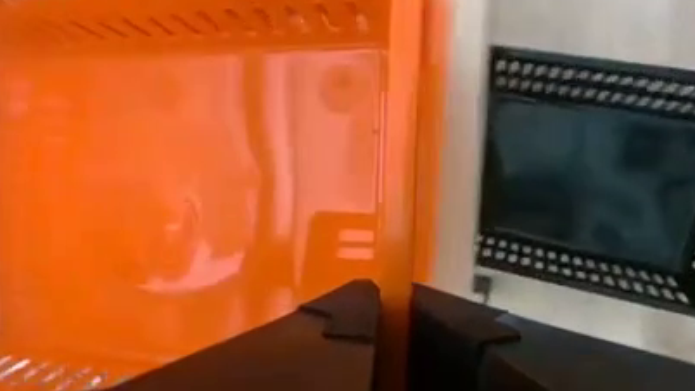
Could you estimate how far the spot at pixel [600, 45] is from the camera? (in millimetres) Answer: 327mm.
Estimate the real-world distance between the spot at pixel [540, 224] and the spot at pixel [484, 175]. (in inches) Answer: 1.7in.
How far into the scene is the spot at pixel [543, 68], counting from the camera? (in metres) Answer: 0.296m.
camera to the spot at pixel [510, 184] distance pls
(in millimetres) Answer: 343mm.
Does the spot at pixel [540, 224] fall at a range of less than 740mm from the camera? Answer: Yes.
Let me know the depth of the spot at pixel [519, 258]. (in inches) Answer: 12.7in.
